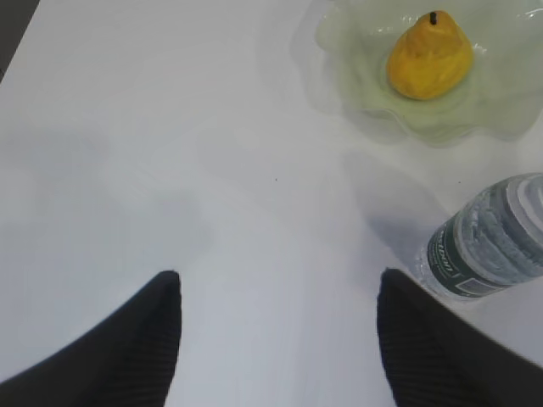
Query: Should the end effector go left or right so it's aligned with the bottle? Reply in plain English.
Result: Pretty sure it's right.
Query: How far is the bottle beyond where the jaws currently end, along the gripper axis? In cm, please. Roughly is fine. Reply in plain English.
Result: Around 12 centimetres forward.
